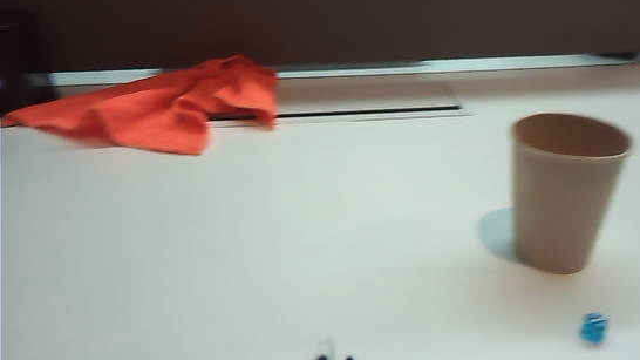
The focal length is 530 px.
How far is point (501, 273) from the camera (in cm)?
35.9
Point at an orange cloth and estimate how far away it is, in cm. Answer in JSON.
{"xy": [164, 106], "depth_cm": 57.8}
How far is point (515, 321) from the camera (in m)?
0.321
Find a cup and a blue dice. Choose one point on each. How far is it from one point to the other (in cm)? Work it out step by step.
Cup: at (567, 190), depth ≈ 32.3 cm
Blue dice: at (594, 328), depth ≈ 30.4 cm
Gap in the image plane ≈ 7.8 cm
Depth gap = 32.3 − 30.4 = 1.9 cm
Total distance = √(gap in the image plane² + depth gap²) = √(7.8² + 1.9²) = 8.0 cm
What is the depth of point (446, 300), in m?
0.336
